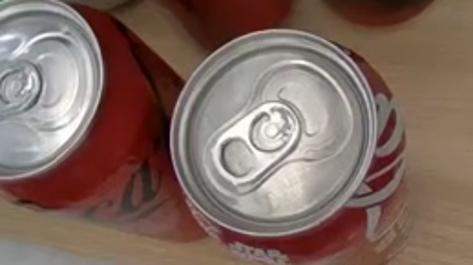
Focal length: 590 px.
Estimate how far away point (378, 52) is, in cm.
27.4
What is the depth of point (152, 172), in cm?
18.8
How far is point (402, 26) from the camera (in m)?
0.274
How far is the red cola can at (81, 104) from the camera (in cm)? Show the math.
Physical size ~ 5.9 cm
Opposite edges: (55, 211), (103, 14)
Size in the image = sqrt((103 - 55)**2 + (211 - 14)**2) = 203 px
Depth = focal length * physical size / size in the image = 590 * 5.9 / 203 = 17.1 cm
